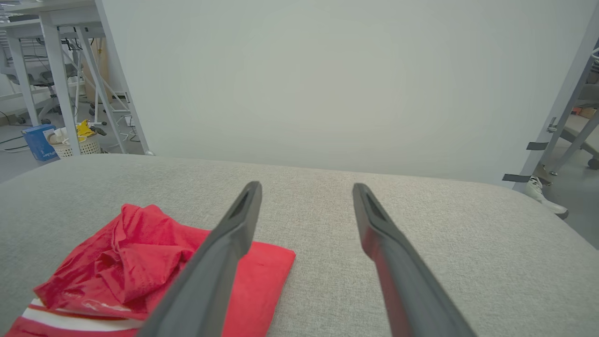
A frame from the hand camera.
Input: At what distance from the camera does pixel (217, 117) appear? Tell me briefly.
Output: Pixel (217, 117) lies at roughly 72.1 cm from the camera.
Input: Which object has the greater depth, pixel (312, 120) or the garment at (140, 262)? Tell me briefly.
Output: Of pixel (312, 120) and the garment at (140, 262), the more distant from the viewpoint is pixel (312, 120).
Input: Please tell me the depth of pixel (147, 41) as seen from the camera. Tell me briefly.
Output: From the lens, pixel (147, 41) is about 66.1 cm away.
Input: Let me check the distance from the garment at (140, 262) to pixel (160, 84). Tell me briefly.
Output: The estimated distance from pixel (160, 84) to the garment at (140, 262) is 69.2 cm.
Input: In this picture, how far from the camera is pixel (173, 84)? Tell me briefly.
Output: Relative to the camera, pixel (173, 84) sits at a depth of 70.4 cm.
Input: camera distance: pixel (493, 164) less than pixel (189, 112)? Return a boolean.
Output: True
